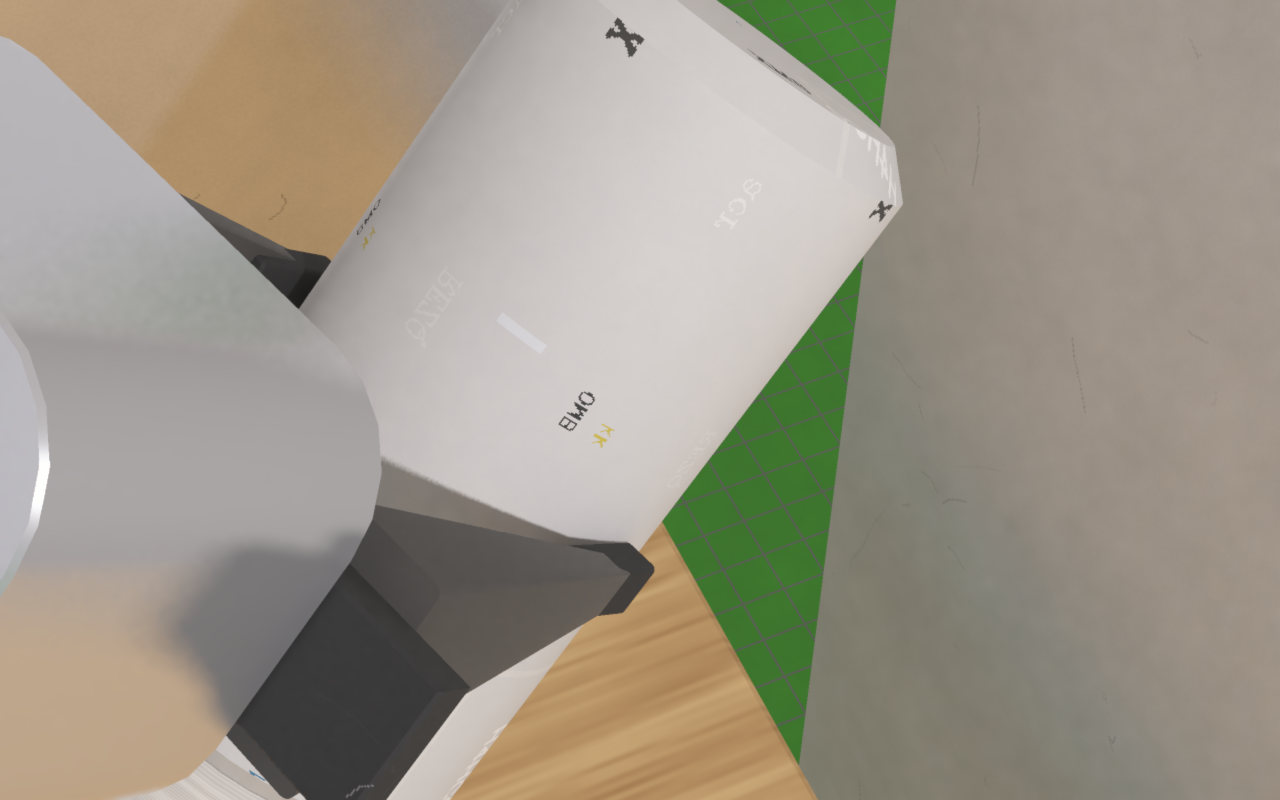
How far is the spot at (566, 113) from me, looking through this camera? Roughly is fine.
0.27 m
I'd like the distance from the camera to the spot at (218, 767). Roughly is fine.
0.30 m
How far is it from the spot at (520, 514) over to the spot at (218, 767)? Roughly is fine.
0.06 m
the depth at the spot at (161, 775)? Roughly is fine.
0.21 m
distance from the spot at (676, 218) to the spot at (15, 272)? Roughly is fine.
0.11 m
does the spot at (15, 272) exceed 0.41 m in distance from the camera
no
What is the distance between the camera and the spot at (676, 218)? Roughly is fine.
0.27 m
Give an estimate of the distance between the spot at (710, 0) and the spot at (566, 113). Roughly is fine.
0.05 m
